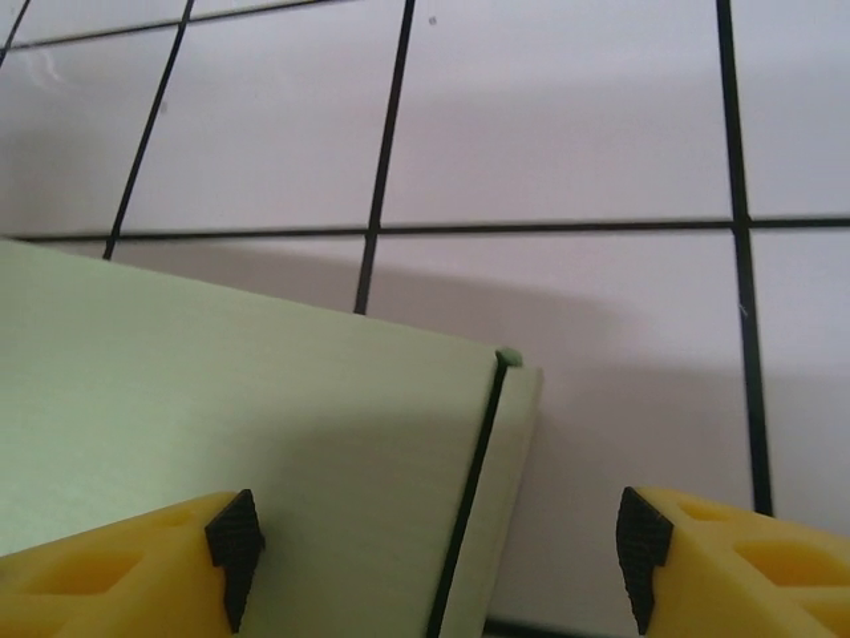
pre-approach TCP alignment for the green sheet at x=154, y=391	Left 64 mm / up 5 mm.
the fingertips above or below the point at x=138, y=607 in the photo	Above.
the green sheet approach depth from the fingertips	33 mm.
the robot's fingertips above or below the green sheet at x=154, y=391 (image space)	Below.
